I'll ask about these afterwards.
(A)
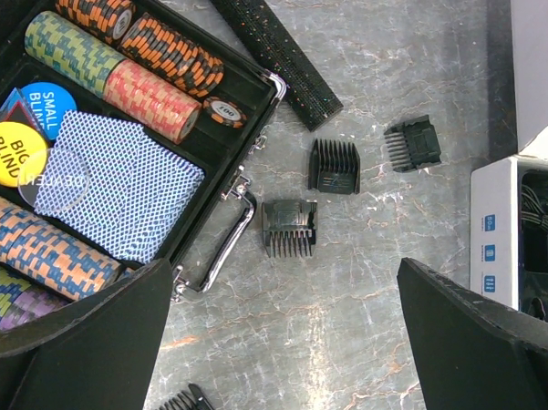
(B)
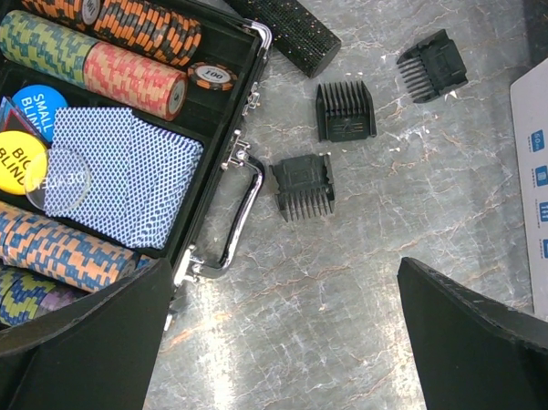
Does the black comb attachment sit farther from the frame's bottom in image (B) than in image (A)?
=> Yes.
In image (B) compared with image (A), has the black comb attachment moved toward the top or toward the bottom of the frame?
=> Toward the top.
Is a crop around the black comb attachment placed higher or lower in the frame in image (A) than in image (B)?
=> Lower.
